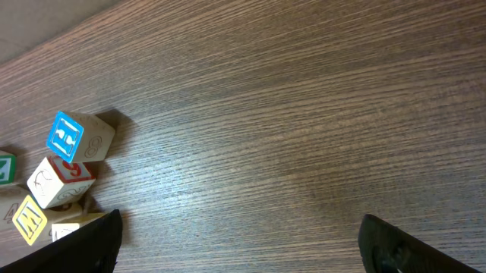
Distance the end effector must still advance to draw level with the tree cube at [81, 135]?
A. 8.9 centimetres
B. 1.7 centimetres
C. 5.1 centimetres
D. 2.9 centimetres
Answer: A
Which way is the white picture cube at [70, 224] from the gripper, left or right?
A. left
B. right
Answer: A
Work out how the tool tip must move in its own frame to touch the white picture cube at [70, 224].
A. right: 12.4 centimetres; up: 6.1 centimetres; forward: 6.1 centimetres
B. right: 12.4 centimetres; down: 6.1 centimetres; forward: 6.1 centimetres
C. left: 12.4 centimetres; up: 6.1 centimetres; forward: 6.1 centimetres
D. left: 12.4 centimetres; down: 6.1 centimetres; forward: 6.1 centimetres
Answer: D
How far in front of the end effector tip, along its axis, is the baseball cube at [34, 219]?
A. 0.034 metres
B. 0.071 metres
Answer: B
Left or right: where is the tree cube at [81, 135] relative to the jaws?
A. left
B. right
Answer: A
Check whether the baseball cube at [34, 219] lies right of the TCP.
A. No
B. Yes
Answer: A
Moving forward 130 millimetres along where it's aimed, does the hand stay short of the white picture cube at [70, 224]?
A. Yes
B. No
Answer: B
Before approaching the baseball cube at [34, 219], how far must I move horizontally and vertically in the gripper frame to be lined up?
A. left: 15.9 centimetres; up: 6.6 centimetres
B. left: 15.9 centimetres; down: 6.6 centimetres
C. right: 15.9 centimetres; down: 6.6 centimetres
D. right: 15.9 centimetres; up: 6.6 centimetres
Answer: B
